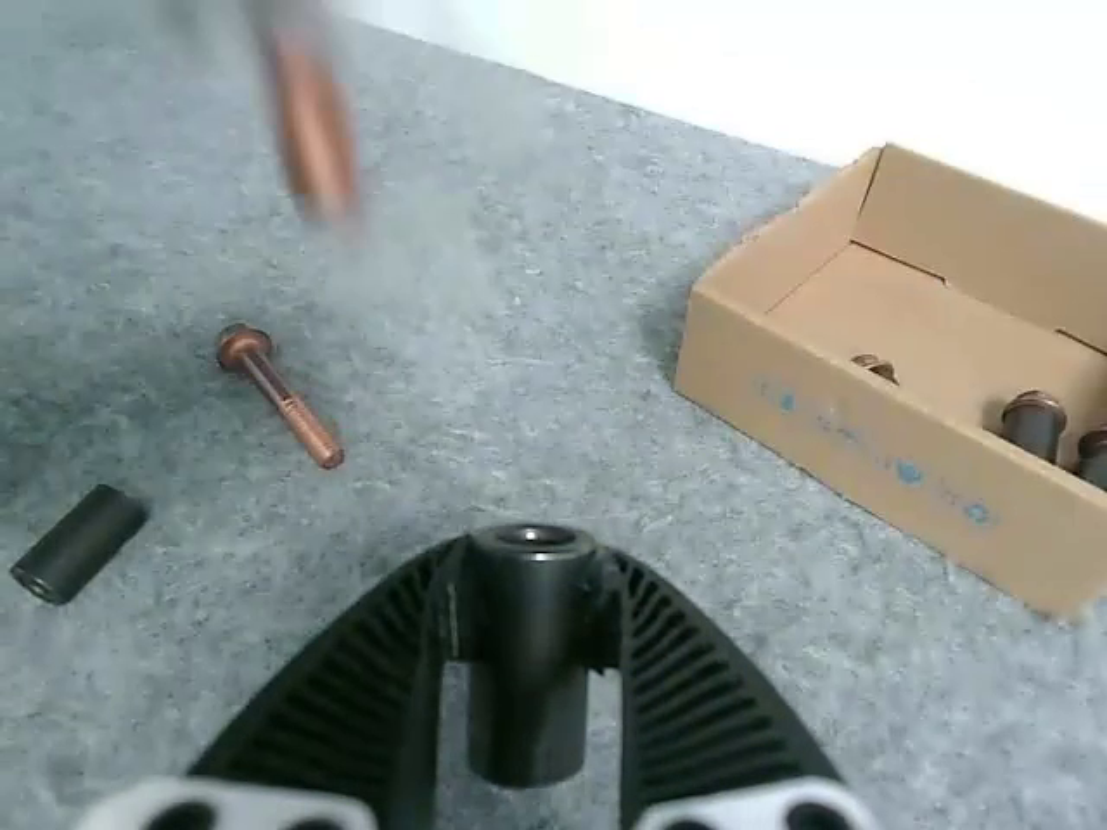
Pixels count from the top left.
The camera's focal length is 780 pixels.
Tell me how wide the loose black sleeve at pixel x=78, y=542 is. Give it in cm. Answer: around 1.9 cm
What distance separates the loose black sleeve at pixel x=78, y=542 from the camera (cm)? Answer: around 23.3 cm
